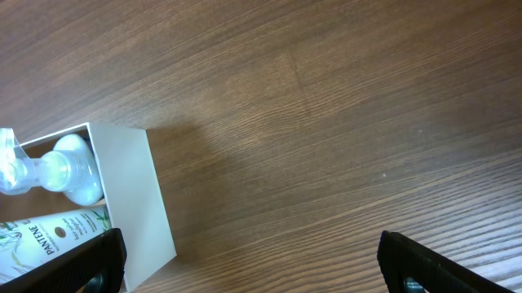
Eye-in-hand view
Is the separation between the bottle at column 62, row 172 and the tool tip below 100 millimeters? Return JSON.
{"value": false}

